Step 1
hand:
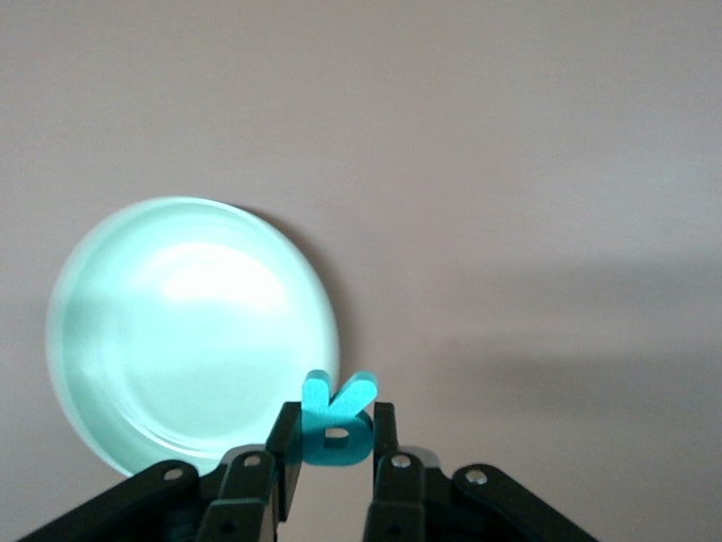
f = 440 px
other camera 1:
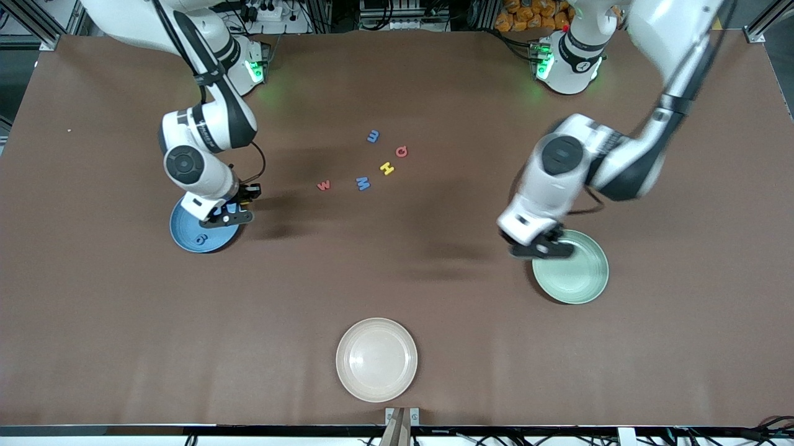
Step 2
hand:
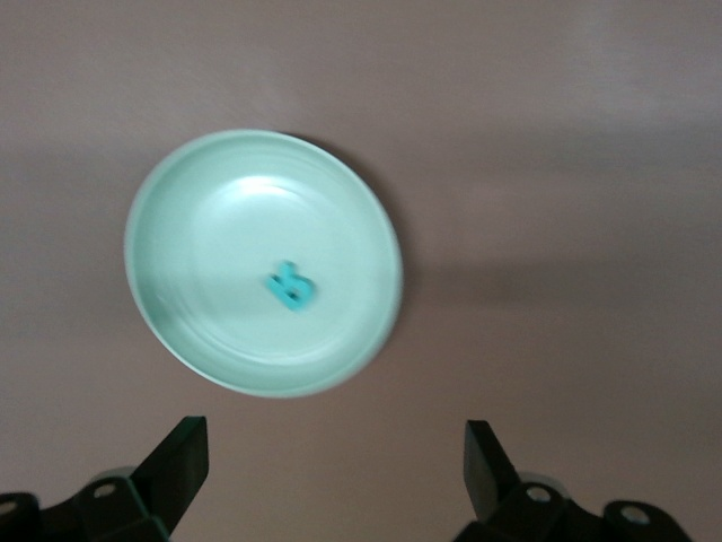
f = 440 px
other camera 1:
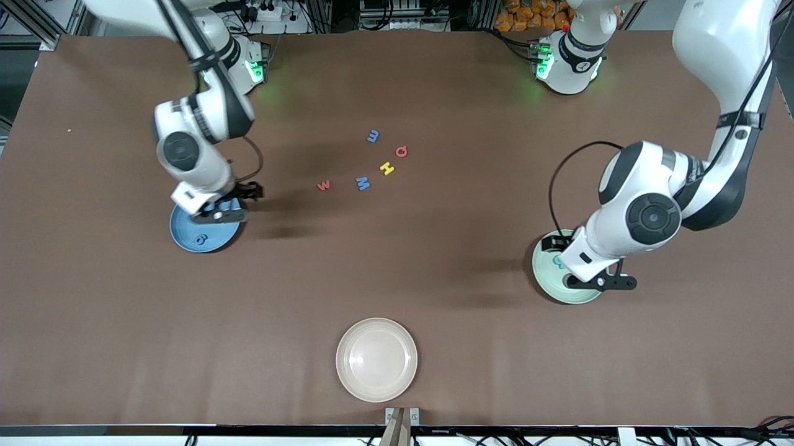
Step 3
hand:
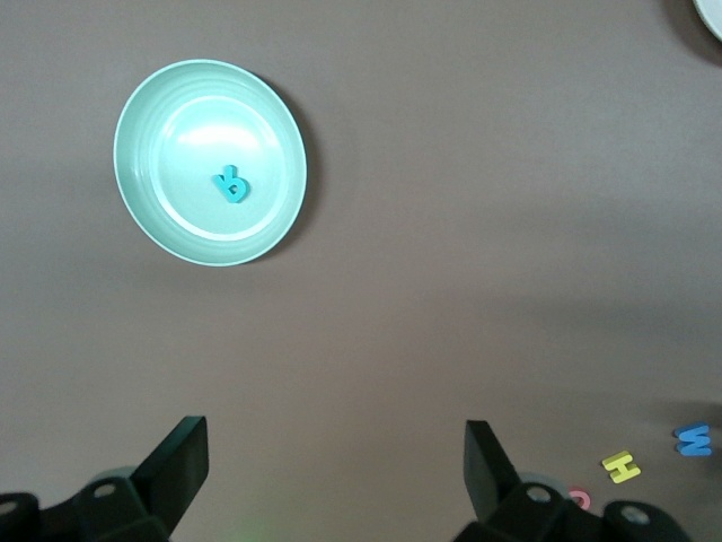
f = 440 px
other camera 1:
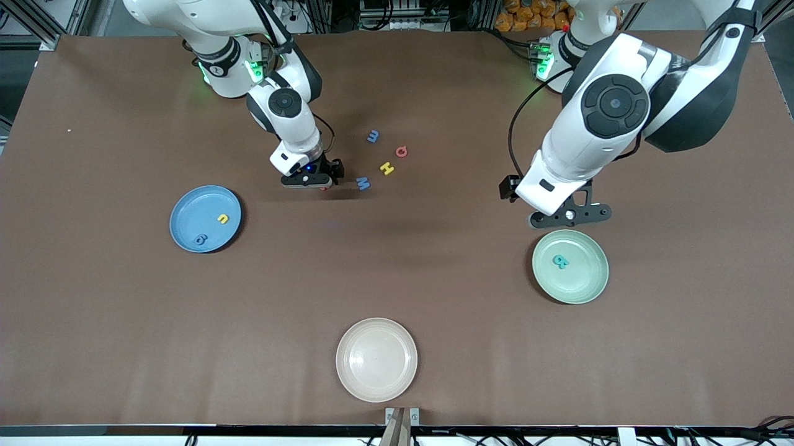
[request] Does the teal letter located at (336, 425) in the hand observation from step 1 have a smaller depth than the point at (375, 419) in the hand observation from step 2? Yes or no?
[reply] yes
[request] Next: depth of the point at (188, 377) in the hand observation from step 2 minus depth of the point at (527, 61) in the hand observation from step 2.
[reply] 9.0 cm
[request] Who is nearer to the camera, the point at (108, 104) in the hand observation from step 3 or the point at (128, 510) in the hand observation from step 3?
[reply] the point at (128, 510) in the hand observation from step 3
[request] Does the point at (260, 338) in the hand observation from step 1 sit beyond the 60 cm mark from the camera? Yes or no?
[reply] no
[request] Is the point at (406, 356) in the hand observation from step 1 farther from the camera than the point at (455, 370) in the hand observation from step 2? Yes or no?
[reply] no
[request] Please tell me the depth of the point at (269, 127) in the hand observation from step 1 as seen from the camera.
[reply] 30.2 cm
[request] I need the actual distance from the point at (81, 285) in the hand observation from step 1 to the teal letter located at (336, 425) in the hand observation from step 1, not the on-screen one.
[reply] 24.9 cm
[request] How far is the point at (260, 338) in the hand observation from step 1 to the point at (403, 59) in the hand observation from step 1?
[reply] 21.1 cm
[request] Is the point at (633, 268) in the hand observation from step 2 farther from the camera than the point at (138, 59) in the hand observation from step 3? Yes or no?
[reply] no
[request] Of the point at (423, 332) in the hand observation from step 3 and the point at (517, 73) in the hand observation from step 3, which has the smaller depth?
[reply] the point at (517, 73) in the hand observation from step 3
